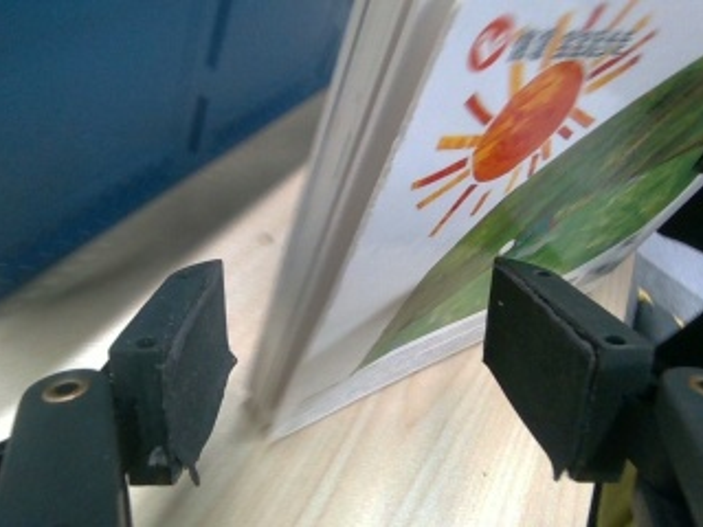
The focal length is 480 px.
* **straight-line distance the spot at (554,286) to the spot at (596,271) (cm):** 17
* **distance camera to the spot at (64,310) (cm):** 14
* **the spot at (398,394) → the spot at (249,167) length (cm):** 11
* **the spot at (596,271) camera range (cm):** 24
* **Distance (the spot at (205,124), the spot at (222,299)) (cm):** 9
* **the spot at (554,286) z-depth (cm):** 9
